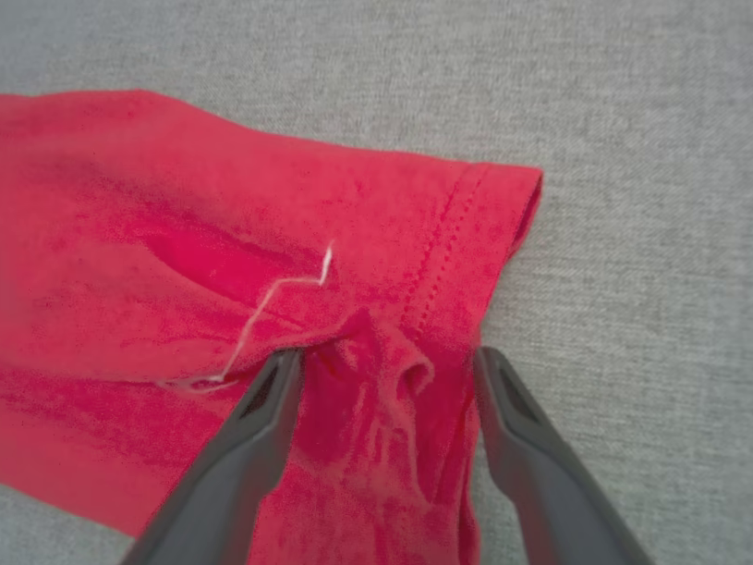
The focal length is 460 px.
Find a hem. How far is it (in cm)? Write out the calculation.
Pixel: (467, 225)
Edges: (430, 340), (511, 165)
Span in the image = sqrt((511 - 430)^2 + (340 - 165)^2) = 193 px
Real span: about 4.5 cm
Distance = focal length * real span / span in the image = 460 * 4.5 / 193 = 10.7 cm
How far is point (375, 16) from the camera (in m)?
0.144
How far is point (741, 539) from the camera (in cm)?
9.6
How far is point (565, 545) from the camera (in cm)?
6.4
